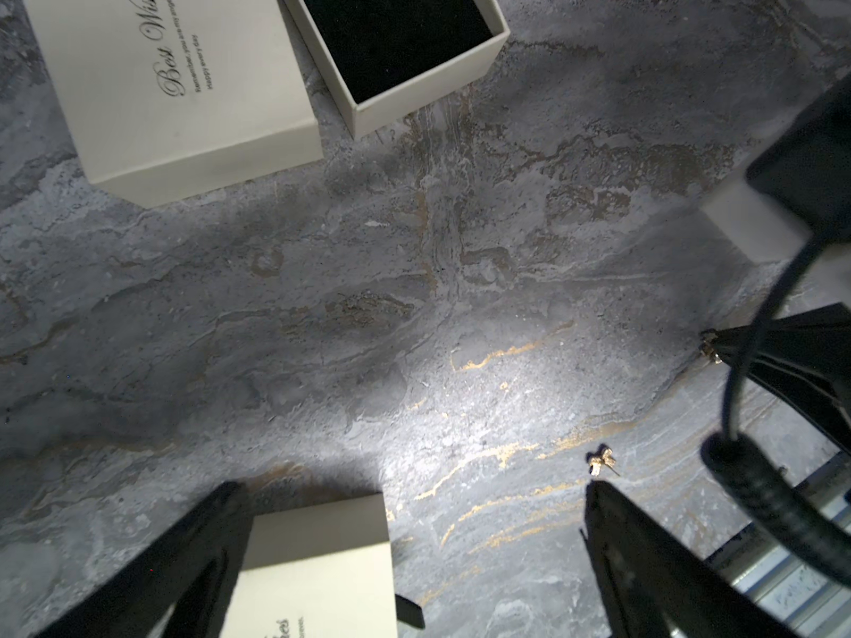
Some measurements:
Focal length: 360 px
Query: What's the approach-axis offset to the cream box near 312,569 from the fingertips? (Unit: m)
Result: ~0.015 meters
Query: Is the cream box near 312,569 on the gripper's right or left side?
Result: left
